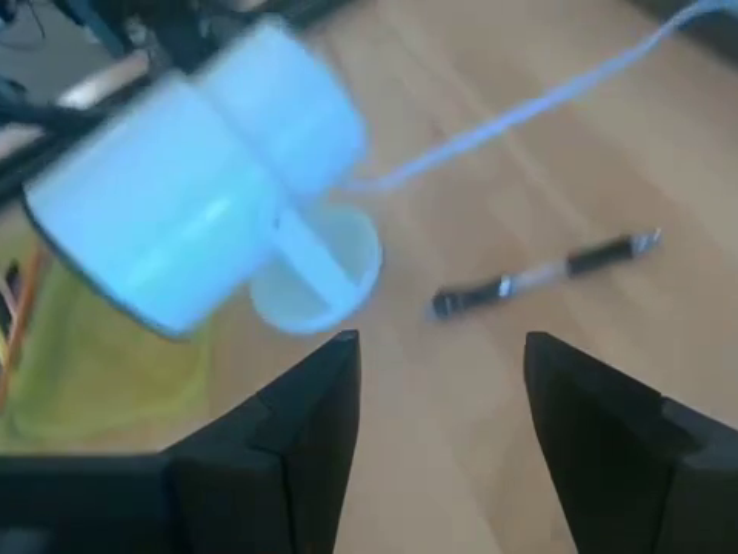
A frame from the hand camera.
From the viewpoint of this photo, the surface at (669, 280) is 0.267 m away.
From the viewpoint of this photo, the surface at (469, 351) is 0.293 m away.
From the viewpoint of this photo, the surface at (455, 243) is 0.337 m away.
